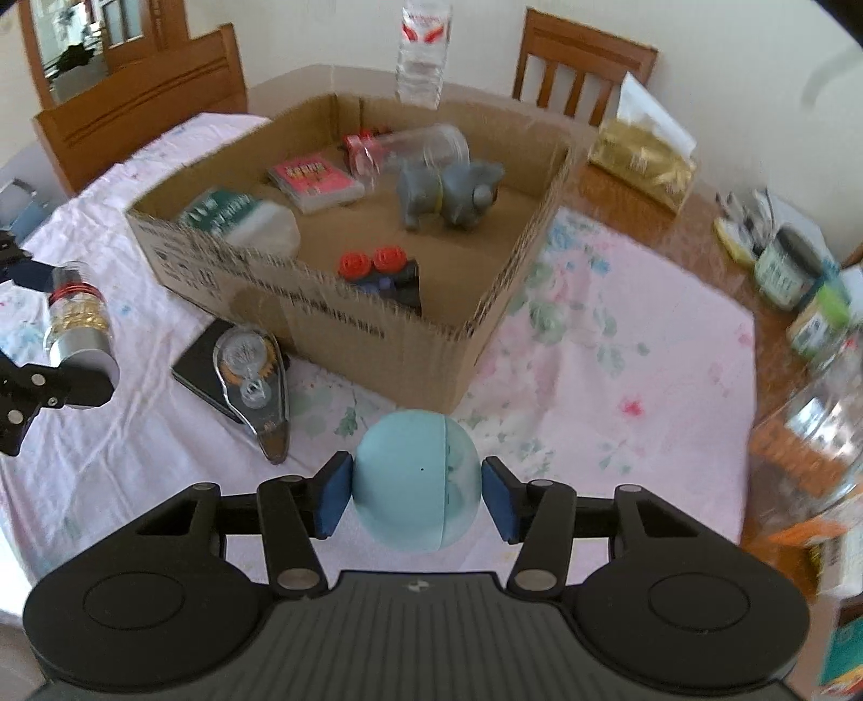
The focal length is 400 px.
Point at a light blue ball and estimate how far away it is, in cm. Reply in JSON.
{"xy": [417, 483], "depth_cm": 12.4}
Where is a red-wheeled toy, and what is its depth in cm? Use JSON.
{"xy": [378, 270], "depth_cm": 22.3}
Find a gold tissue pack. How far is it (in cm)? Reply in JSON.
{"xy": [642, 157], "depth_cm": 36.2}
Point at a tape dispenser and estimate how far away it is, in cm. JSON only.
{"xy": [254, 378], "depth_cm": 20.6}
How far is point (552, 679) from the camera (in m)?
0.04
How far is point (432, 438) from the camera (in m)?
0.13
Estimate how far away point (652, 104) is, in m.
0.31
